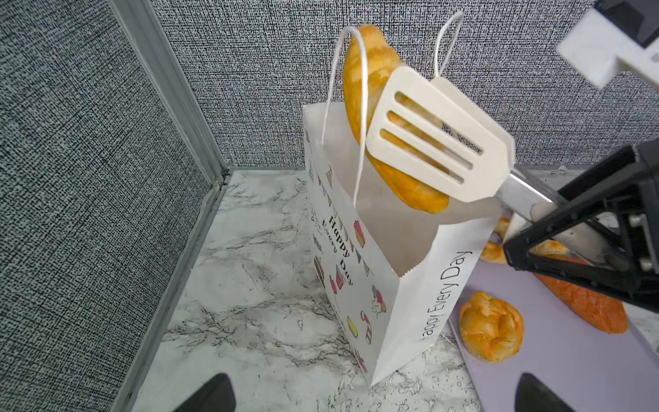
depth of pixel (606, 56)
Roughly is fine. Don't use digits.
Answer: twelve centimetres
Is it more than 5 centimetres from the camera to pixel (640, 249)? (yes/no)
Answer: yes
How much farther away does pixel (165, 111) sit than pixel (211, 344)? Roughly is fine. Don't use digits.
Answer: sixteen centimetres
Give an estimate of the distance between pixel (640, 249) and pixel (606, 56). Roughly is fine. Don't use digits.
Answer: nine centimetres
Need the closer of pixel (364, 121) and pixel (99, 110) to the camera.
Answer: pixel (364, 121)
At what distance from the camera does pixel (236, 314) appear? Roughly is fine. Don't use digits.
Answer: forty-eight centimetres
